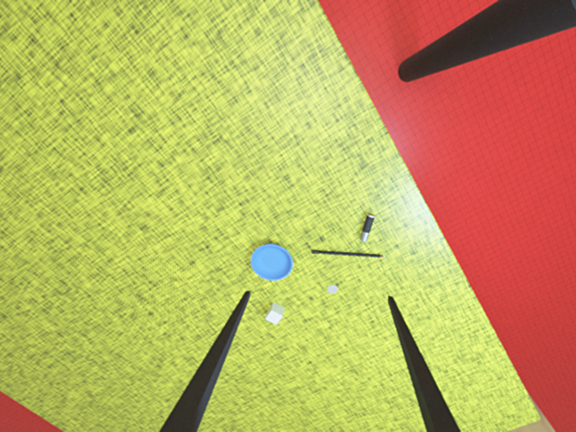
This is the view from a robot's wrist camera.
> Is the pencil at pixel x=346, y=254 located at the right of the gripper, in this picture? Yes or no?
Yes.
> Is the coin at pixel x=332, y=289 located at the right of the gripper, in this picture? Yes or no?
Yes.
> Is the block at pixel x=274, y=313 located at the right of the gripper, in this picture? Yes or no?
No.
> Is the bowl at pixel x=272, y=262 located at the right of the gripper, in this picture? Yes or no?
No.
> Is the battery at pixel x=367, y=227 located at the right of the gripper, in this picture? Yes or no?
Yes.
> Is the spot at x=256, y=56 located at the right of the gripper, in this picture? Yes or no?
No.
